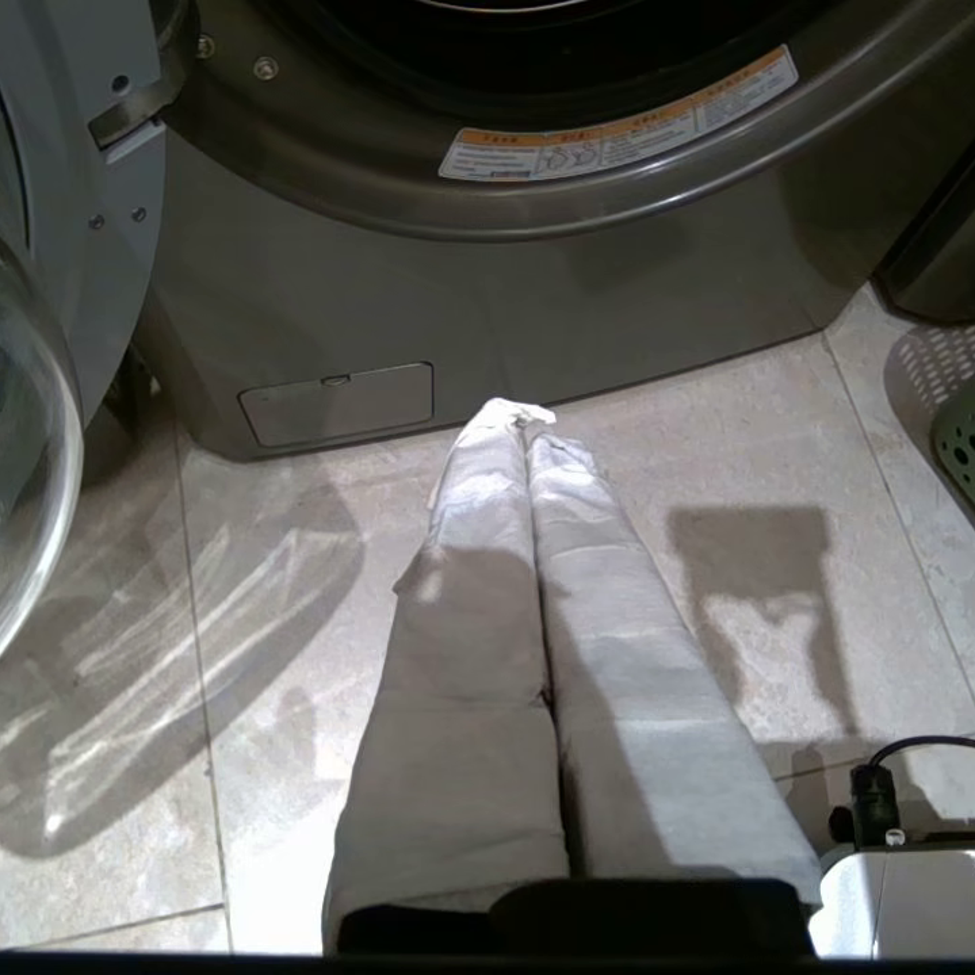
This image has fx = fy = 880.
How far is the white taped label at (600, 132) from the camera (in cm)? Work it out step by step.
True size ≈ 23.6 cm
Edge pixels: (441, 173), (795, 82)
Size in pixels = sqrt((795 - 441)^2 + (173 - 82)^2) = 366 px
Depth = focal length * true size / size in pixels = 880 * 23.6 / 366 = 56.7 cm
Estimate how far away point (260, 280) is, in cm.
57.1
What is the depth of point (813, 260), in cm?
73.0
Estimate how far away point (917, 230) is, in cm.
81.2
